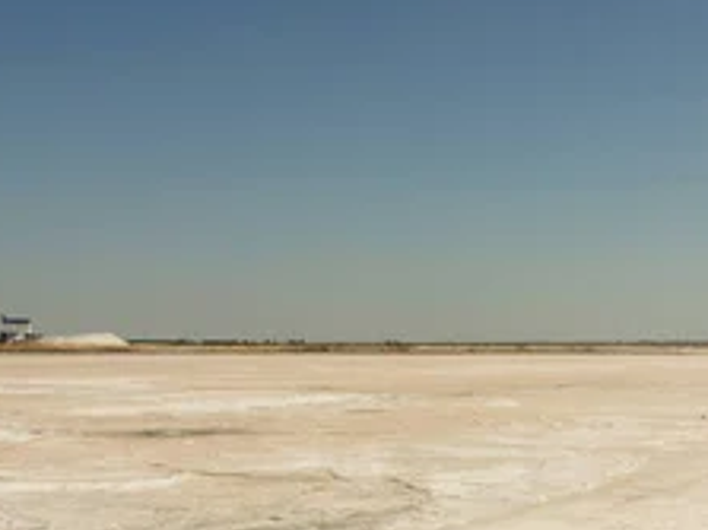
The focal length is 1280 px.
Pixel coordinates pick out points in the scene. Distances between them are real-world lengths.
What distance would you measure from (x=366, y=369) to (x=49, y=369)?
39.7 ft

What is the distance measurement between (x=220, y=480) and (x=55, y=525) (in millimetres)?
3034

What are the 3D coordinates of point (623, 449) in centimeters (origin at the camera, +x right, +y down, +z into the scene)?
(364, 249, 1692)

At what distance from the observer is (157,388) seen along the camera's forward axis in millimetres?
34476

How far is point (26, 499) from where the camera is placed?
12647mm

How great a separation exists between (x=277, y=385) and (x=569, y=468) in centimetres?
2255

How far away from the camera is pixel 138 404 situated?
27061 mm

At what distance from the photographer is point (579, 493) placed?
41.1 ft

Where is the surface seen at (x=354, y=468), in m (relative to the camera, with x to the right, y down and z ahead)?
(0.01, 2.36, 14.82)

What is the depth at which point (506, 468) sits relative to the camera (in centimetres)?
1468

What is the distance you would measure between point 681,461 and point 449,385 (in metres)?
21.1

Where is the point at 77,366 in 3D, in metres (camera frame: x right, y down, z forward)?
(-11.45, 4.34, 55.17)

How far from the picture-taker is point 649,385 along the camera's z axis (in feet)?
119

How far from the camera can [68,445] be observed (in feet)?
59.1

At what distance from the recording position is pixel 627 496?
12262 mm

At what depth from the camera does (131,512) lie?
11.7 metres
